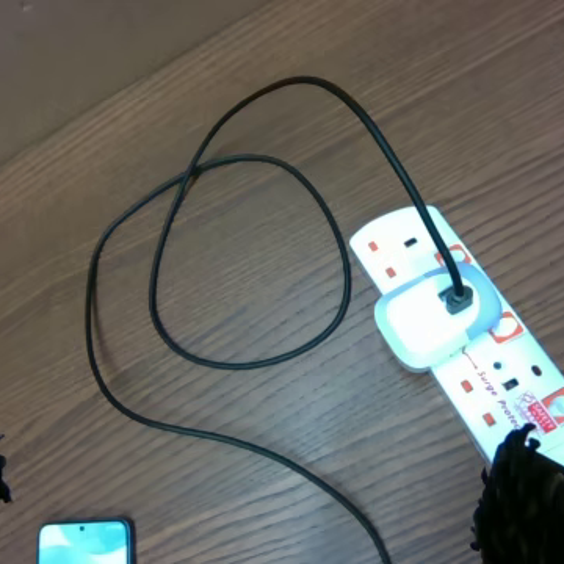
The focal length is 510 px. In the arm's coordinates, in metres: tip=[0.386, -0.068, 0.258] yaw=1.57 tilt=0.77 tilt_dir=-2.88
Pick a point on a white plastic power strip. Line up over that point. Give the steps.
White plastic power strip: at (502, 381)
Where the gripper would land: (344, 447)
Error right in the image ≈ 0.098 m
Error up in the image ≈ 0.038 m
Image right, in the arm's axes = (cos(yaw), sin(yaw)) = (cos(1.57), sin(1.57)) = (0.001, 1.000)
Image up, in the arm's axes = (-sin(yaw), cos(yaw)) = (-1.000, 0.001)
Move = error right × image right + error up × image up = 0.098 × (0.001, 1.000) + 0.038 × (-1.000, 0.001) = (-0.038, 0.098) m
Goal = tip + move = (0.386, -0.068) + (-0.038, 0.098) = (0.348, 0.030) m
Length of the move = √((-0.038)² + 0.098²) = 0.105 m
Lined up before moving (within 0.02 m)? 0.105 ≥ 0.02, so no
